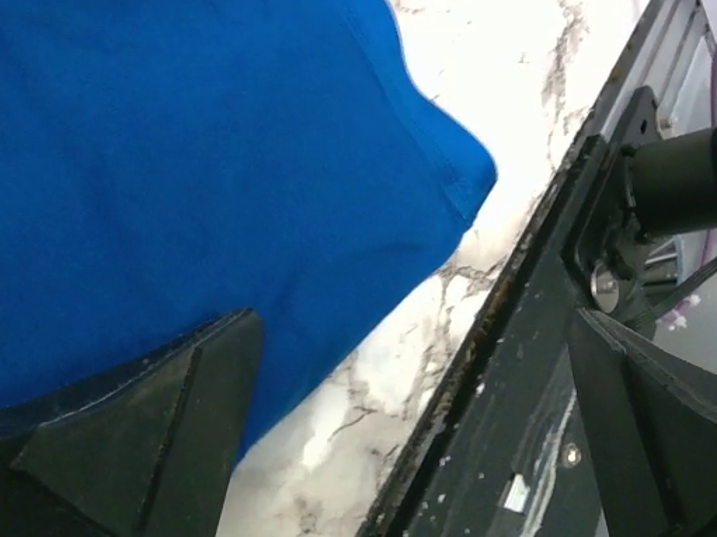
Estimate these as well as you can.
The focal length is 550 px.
gap fingertips the blue cloth seen at (213,142) = 7.7 cm
